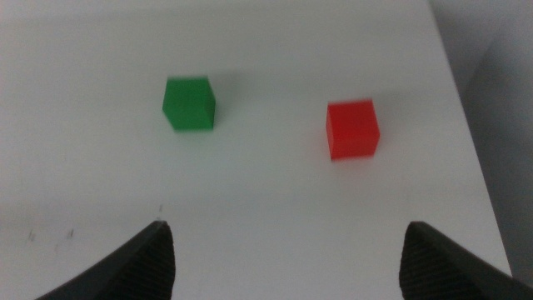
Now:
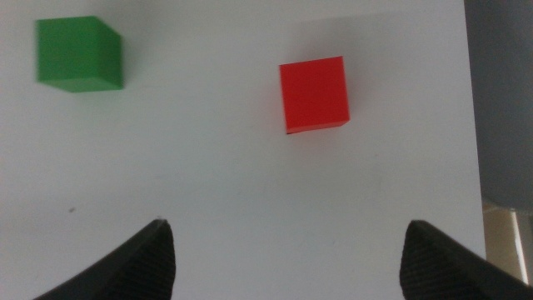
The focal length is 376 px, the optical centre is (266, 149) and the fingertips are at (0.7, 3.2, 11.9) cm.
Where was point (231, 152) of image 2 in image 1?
[287, 172]
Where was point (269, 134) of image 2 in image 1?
[317, 160]
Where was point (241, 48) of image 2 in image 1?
[299, 106]
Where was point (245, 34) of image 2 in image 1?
[302, 98]
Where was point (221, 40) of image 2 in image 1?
[285, 101]
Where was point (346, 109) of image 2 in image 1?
[376, 136]
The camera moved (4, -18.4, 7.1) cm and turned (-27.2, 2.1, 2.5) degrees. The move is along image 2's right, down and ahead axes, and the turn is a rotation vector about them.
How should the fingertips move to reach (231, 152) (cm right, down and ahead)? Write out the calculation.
Match in image 1: (287, 172)
Lens distortion: small
Without the rotation = (287, 172) rotated by (27.2, -2.1, -2.5) degrees = (271, -17)
Parallax in y = -17 - 152 = -169 px
Pixels from centre = -17 - 149 = -166 px
Depth = (focal length * move down - pixels from centre * move ahead) / parallax = (376 * (-18.4) - (-166) * 7.1) / (-169) = (-6918.4 - (-1178.6)) / (-169) = -5739.8 / (-169) = 34.0 cm
Right of the camera = (x - centre x) * depth / focal length = (231 - 266) * 34.0 / 376 = -3.2 cm
Down from the camera = (y - centre y) * depth / focal length = (152 - 149) * 34.0 / 376 = 0.3 cm
Offset = (right, down, depth) - fingertips = (-3.2, 0.3, 34.0) - (0.7, 3.2, 11.9) = (-3.9, -2.9, 22.1) cm
Is that point where the fingertips would close? no
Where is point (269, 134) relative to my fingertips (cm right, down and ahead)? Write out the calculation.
Match in image 1: (317, 160)
Lens distortion: small
Without the rotation = (317, 160) rotated by (27.2, -2.1, -2.5) degrees = (304, -32)
Parallax in y = -32 - 134 = -166 px
Pixels from centre = -32 - 149 = -181 px
Depth = (focal length * move down - pixels from centre * move ahead) / parallax = (376 * (-18.4) - (-181) * 7.1) / (-166) = (-6918.4 - (-1285.1)) / (-166) = -5633.3 / (-166) = 33.9 cm
Right of the camera = (x - centre x) * depth / focal length = (269 - 266) * 33.9 / 376 = 0.3 cm
Down from the camera = (y - centre y) * depth / focal length = (134 - 149) * 33.9 / 376 = -1.4 cm
Offset = (right, down, depth) - fingertips = (0.3, -1.4, 33.9) - (0.7, 3.2, 11.9) = (-0.4, -4.6, 22.0) cm
Is that point where the fingertips would close? no
